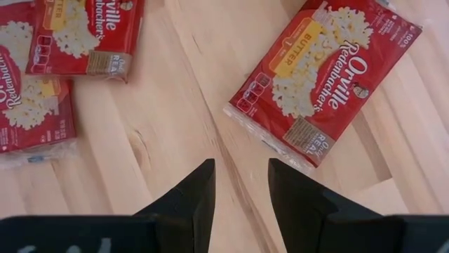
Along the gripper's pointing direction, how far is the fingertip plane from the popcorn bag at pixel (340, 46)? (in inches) 5.2 inches in the pointing direction.
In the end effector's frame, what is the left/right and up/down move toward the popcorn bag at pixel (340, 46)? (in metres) Shift 0.100 metres right and 0.054 metres up.
